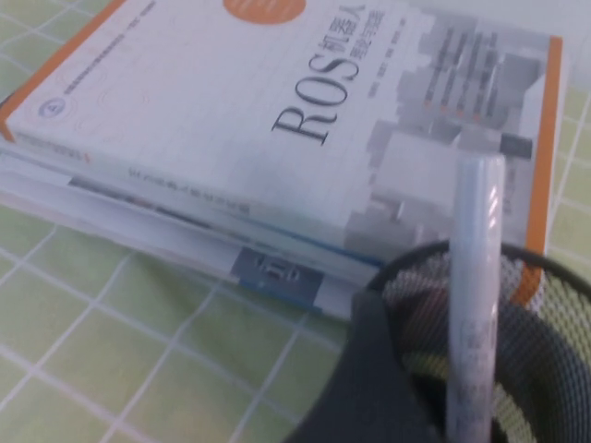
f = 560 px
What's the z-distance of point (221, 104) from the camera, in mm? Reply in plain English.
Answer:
Point (221, 104) is at a depth of 284 millimeters.
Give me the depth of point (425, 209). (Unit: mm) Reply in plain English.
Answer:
Point (425, 209) is at a depth of 250 millimeters.
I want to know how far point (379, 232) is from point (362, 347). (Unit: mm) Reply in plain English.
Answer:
The direct distance between point (379, 232) and point (362, 347) works out to 157 millimeters.
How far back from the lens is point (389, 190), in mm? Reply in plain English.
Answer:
The z-distance from the camera to point (389, 190) is 255 millimeters.
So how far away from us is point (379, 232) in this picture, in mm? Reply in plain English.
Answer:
Seen from the camera, point (379, 232) lies at a depth of 242 millimeters.
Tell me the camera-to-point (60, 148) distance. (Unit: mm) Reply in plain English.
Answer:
Point (60, 148) has a depth from the camera of 268 millimeters.
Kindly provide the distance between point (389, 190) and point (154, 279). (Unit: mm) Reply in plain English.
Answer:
The actual distance between point (389, 190) and point (154, 279) is close to 135 millimeters.
